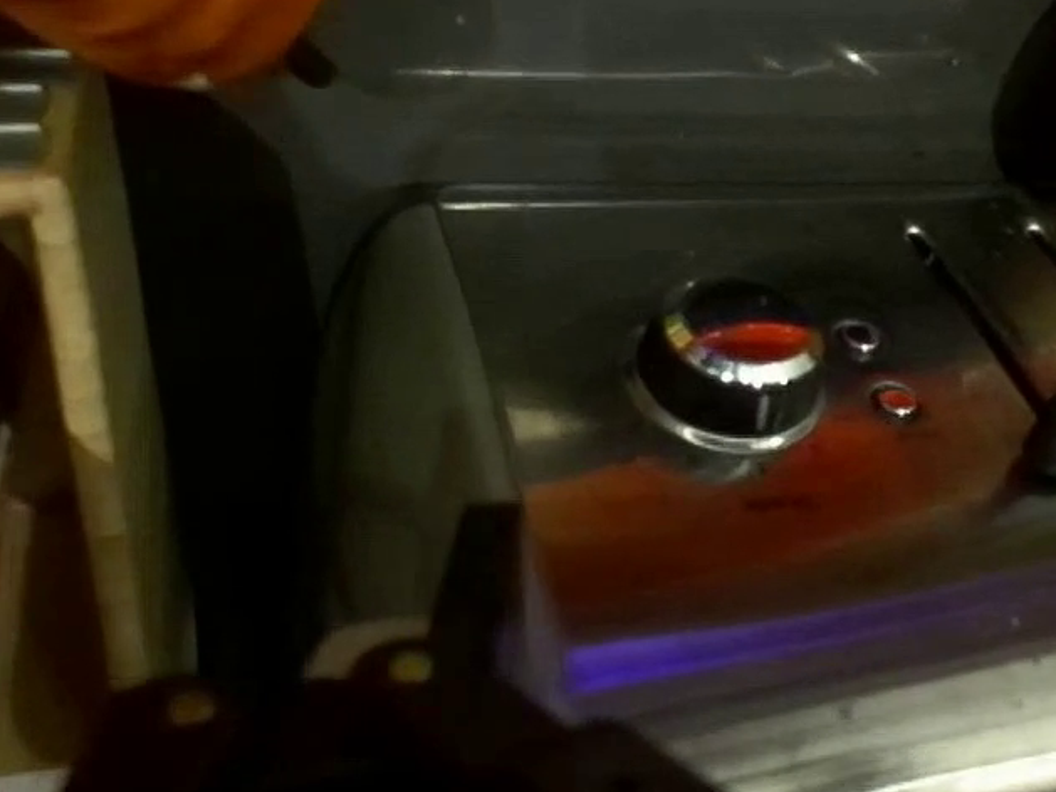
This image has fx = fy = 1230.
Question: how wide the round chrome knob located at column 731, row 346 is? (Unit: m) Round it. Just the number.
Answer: 0.04

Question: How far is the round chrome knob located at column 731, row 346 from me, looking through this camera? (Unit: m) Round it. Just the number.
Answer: 0.23

